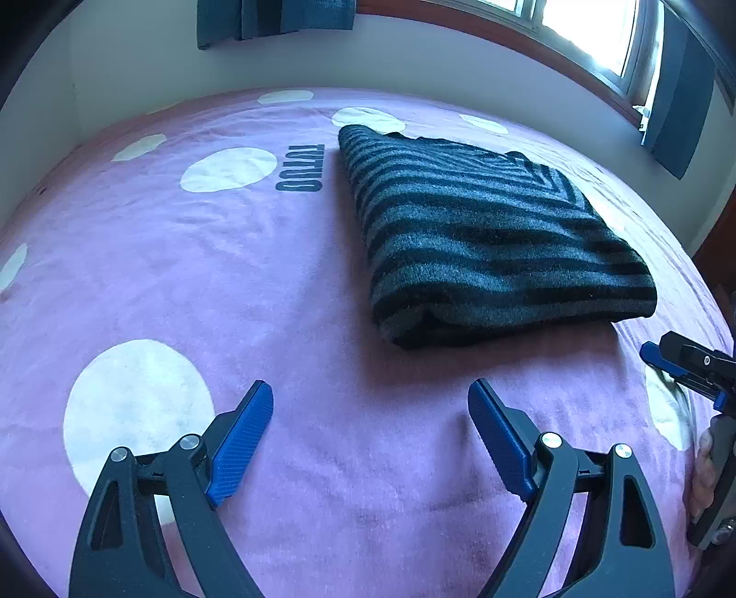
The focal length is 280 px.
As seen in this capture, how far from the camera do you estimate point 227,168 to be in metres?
0.252

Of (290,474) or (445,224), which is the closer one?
(290,474)

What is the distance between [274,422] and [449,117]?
0.559 meters

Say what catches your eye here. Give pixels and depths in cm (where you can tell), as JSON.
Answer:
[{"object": "pink blanket", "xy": [285, 285], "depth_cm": 16.5}, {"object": "window", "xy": [588, 27]}]

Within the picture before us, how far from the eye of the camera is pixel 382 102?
17.37 inches

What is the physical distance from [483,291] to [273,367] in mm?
107

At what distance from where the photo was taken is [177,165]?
0.868 feet

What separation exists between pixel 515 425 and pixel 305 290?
12.9 cm

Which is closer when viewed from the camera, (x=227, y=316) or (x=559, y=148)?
(x=227, y=316)

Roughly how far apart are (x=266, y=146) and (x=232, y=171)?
6.9cm

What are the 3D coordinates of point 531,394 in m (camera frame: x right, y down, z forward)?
(0.090, 0.047, 0.136)

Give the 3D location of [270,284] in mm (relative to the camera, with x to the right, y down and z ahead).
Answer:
(-59, -15, 165)

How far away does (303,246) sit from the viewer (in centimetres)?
18.5

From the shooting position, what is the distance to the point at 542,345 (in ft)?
0.509

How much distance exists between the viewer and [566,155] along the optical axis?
1.552 ft

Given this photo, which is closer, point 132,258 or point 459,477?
point 459,477

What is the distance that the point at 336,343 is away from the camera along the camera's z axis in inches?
5.72

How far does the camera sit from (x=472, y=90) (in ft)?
1.746
